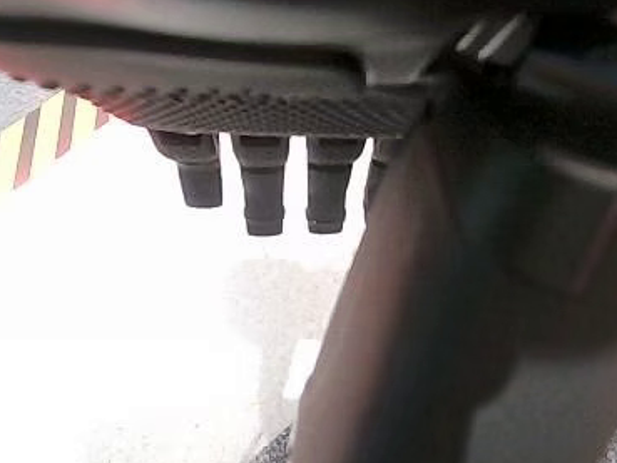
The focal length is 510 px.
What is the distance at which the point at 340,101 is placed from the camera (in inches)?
2.76

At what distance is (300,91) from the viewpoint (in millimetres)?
68

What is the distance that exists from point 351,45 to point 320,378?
0.149ft

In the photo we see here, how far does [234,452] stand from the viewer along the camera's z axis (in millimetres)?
484

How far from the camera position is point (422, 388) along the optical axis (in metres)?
0.06

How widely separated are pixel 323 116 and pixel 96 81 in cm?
3.2

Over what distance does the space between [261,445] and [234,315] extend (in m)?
0.14

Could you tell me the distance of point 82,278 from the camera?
54.1 centimetres

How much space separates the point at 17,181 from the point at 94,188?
0.09 metres

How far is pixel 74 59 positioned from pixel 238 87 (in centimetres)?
2.1

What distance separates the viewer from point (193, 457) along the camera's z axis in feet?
1.57

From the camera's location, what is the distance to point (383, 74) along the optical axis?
62 mm

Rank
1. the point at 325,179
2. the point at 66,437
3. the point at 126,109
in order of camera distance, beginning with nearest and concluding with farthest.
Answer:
the point at 126,109 < the point at 325,179 < the point at 66,437

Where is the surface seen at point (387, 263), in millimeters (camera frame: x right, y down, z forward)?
(10, 4, 64)

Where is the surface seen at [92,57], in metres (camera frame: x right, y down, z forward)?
(-0.026, -0.021, 0.063)

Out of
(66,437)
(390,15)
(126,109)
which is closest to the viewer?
(390,15)

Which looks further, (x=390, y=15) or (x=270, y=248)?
(x=270, y=248)

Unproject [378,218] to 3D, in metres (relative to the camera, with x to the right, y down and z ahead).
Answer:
(0.009, -0.002, 0.068)

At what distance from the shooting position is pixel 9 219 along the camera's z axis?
56.2cm

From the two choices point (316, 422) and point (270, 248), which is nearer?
point (316, 422)

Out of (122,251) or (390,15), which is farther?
(122,251)

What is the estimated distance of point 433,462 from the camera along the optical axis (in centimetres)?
6.2

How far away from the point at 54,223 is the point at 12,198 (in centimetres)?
6.1
